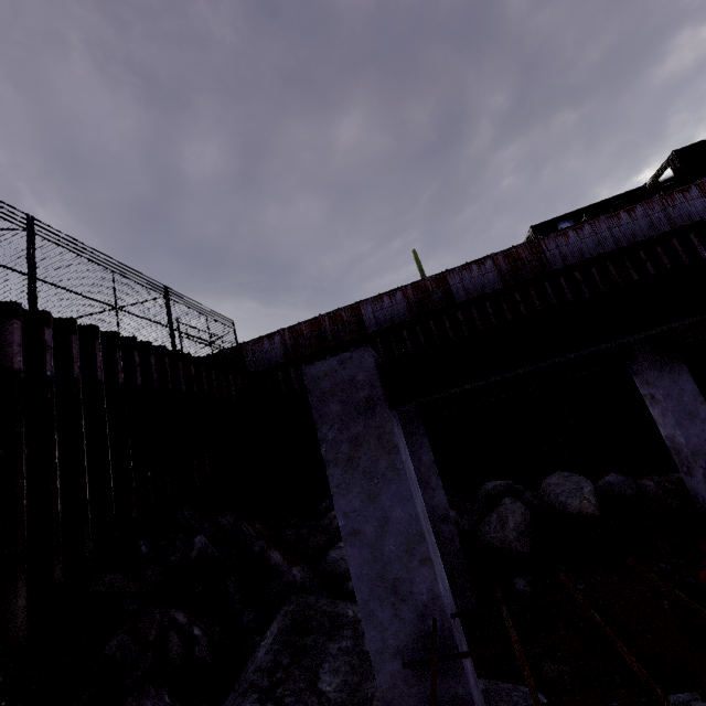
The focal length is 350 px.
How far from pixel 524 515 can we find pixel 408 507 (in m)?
6.28

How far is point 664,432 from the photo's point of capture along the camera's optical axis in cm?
687

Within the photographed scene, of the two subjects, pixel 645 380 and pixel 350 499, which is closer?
pixel 350 499

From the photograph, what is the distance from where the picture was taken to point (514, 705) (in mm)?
4090

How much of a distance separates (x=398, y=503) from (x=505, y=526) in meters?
5.92

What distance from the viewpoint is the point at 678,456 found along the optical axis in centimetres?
667

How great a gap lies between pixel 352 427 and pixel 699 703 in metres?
4.66

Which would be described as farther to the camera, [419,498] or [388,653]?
[419,498]

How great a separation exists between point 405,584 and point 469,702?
75 centimetres

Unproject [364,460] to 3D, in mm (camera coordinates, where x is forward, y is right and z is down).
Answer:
(2717, 89, 828)

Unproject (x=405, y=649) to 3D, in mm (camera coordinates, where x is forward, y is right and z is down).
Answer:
(2402, 357, 2016)

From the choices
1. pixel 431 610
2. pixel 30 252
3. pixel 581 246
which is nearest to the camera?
pixel 431 610

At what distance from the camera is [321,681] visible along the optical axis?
4766 millimetres

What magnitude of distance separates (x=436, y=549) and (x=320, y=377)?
5.56ft

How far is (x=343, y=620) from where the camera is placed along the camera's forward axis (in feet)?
19.1

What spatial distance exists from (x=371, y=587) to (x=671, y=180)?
23.6 meters

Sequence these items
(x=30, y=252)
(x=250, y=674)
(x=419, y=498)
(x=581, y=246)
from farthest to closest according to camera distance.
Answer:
(x=581, y=246) → (x=30, y=252) → (x=250, y=674) → (x=419, y=498)

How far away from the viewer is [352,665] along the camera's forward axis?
5066 millimetres

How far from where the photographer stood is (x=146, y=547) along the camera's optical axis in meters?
6.72

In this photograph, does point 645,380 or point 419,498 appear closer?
point 419,498

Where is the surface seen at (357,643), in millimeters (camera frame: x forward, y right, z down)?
(5438, 76, 4477)

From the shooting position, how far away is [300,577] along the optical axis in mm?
6898

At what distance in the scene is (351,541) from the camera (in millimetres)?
2623
